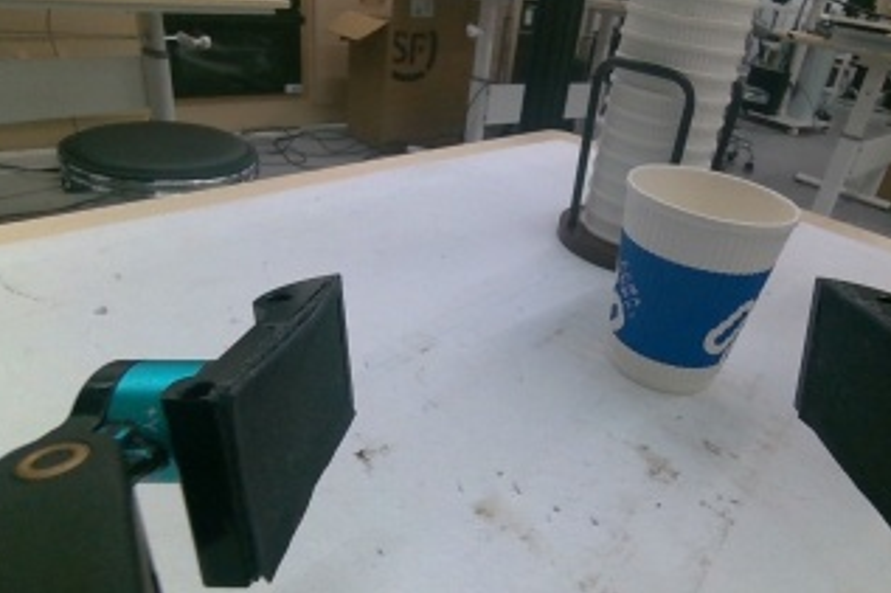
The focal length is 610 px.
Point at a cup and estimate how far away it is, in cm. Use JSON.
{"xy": [706, 223], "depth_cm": 24.3}
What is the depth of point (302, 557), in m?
0.188
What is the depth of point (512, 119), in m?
2.434
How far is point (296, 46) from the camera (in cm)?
270.2
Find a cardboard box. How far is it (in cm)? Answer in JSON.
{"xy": [408, 46], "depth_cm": 254.6}
